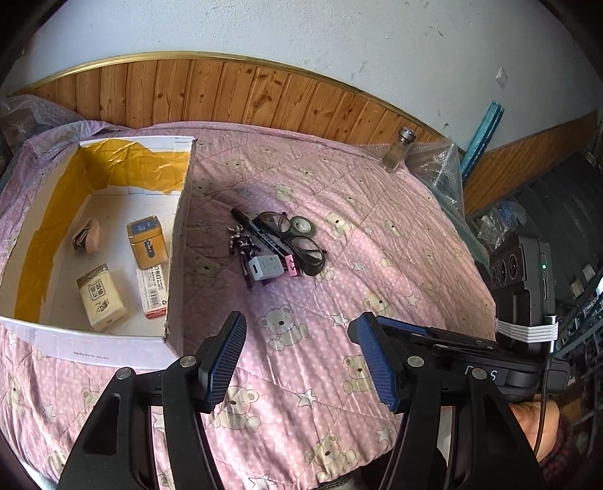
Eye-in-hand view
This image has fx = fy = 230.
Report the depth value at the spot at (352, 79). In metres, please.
0.55 metres.
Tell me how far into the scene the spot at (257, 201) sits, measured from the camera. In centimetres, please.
44 centimetres.
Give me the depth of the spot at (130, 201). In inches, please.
13 inches.
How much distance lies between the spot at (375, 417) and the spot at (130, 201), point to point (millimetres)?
528 millimetres.
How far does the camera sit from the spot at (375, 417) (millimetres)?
251 millimetres.
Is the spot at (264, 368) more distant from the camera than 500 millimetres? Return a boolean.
False
